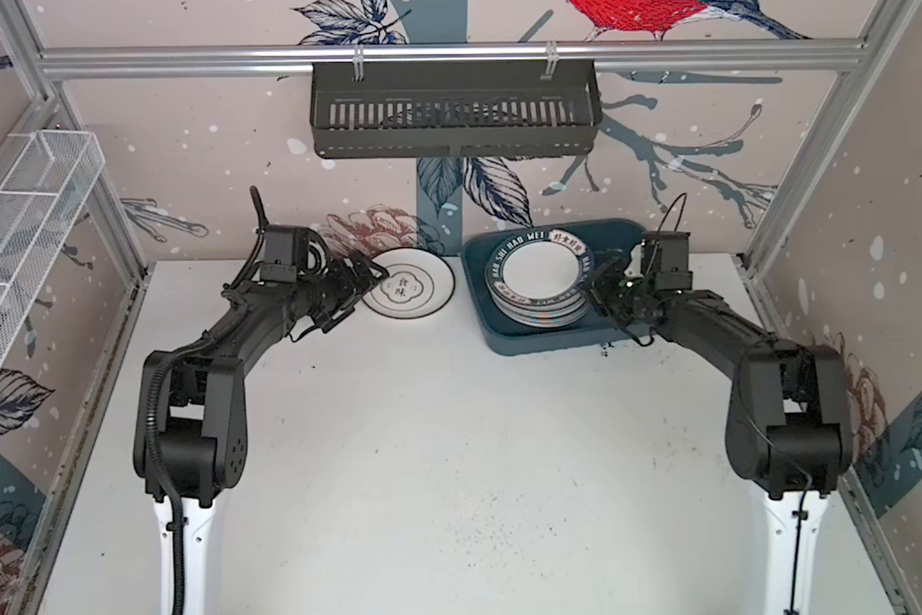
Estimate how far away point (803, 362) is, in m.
0.64
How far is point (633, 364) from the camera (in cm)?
108.4
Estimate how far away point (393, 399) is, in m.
1.05
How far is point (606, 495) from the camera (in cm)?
94.2
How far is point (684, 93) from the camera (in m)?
1.01
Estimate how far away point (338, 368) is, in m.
1.07
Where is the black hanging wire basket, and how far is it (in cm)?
(412, 110), 107.5 cm
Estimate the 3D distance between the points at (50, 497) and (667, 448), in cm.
93.8
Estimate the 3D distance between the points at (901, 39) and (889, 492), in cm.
63.4
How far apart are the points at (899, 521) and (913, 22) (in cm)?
68.4
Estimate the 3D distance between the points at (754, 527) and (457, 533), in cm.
38.5
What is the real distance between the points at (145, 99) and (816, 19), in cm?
99.3
